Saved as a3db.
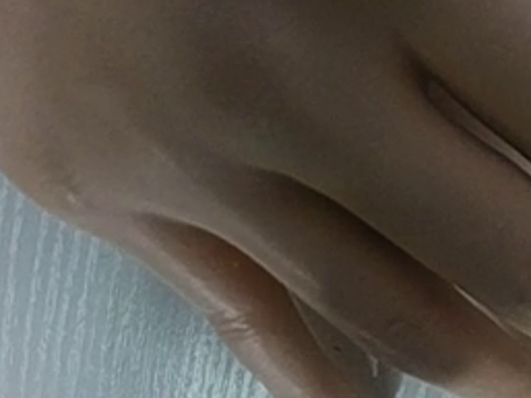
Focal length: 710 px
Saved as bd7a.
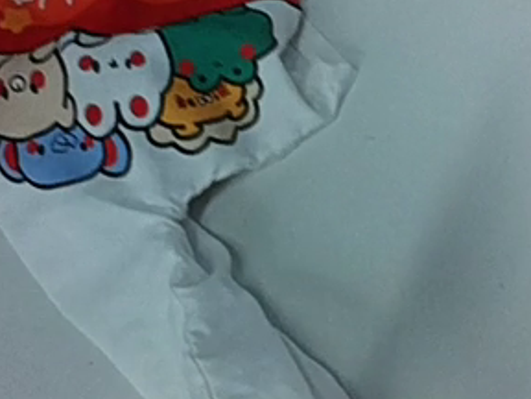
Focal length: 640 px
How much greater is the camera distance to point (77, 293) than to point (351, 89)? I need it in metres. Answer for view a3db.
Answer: 0.047
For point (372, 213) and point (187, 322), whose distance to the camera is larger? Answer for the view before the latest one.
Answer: point (187, 322)
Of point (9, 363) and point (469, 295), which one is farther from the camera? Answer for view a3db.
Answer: point (9, 363)
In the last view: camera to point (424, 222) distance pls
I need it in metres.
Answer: 0.401
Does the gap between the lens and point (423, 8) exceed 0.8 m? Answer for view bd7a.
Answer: No
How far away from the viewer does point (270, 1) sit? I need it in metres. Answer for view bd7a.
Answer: 0.432
